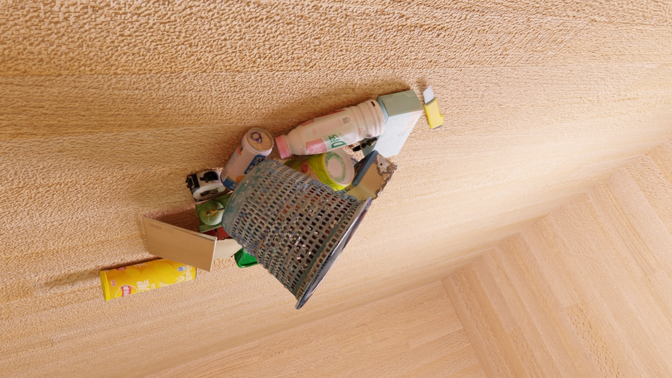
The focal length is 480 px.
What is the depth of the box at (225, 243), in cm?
109.6
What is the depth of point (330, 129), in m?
0.834
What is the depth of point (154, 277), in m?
1.130
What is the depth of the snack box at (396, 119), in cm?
95.8
